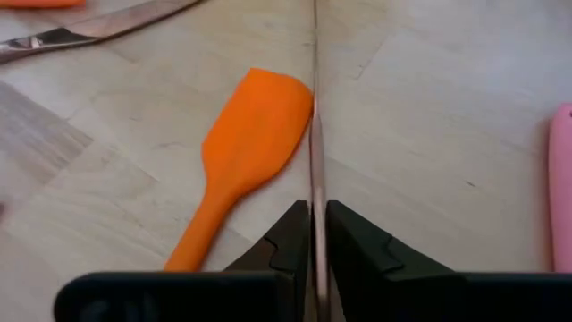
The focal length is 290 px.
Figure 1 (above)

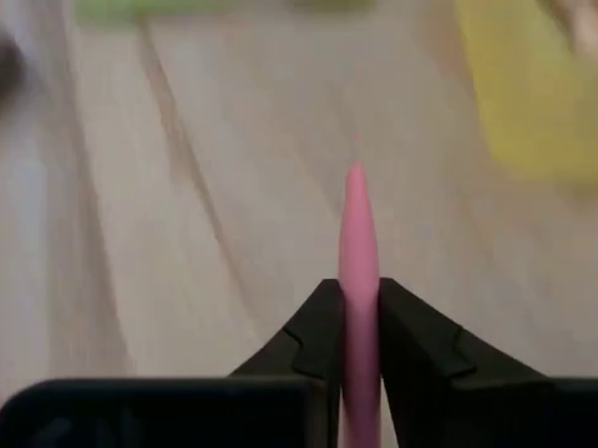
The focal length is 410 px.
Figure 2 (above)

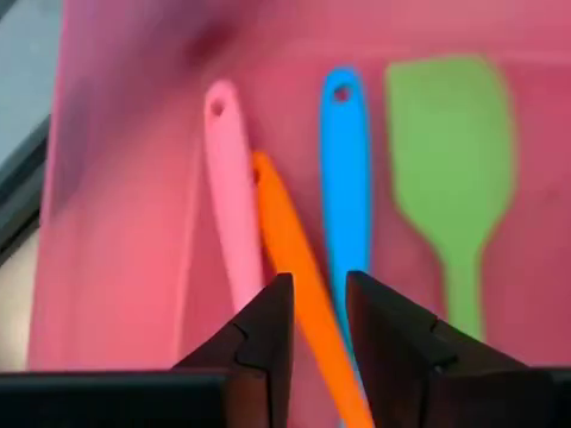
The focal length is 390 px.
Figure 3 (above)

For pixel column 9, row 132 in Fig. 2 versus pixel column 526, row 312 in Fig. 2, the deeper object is pixel column 9, row 132 in Fig. 2.
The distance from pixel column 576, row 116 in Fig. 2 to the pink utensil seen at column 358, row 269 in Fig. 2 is 17.2 cm.
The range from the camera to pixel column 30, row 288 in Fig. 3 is 16.8 cm.
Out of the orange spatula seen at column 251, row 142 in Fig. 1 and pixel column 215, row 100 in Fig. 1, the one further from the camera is pixel column 215, row 100 in Fig. 1.
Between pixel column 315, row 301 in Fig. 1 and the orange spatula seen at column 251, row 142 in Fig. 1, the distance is 7.1 cm.
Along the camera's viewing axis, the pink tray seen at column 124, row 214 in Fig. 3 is 15.7 cm out.
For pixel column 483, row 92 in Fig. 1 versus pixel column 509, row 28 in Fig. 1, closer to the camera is pixel column 483, row 92 in Fig. 1.
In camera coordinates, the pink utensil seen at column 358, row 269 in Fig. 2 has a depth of 10.0 cm.
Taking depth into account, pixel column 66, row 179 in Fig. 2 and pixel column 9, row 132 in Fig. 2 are 5.5 cm apart.
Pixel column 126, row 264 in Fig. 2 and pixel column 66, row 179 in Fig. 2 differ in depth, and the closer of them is pixel column 126, row 264 in Fig. 2.
